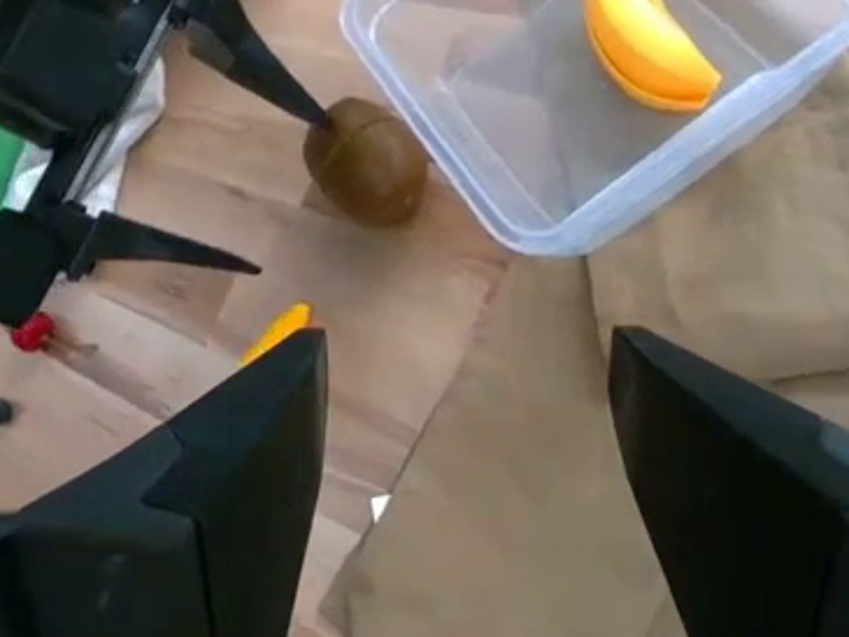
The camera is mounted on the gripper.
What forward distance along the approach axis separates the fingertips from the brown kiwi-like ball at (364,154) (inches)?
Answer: Something like 9.7 inches.
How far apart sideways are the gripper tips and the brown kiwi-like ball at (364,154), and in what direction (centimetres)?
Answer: 3.1 centimetres to the left, approximately.
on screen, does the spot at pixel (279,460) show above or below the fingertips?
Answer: The spot at pixel (279,460) appears below the fingertips in the picture.
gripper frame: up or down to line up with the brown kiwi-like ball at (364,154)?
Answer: The gripper should go down.
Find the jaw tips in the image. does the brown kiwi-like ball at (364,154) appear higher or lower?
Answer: In the image, the brown kiwi-like ball at (364,154) appears higher than the jaw tips.
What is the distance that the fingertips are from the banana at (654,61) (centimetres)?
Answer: My estimate: 25.7 centimetres.
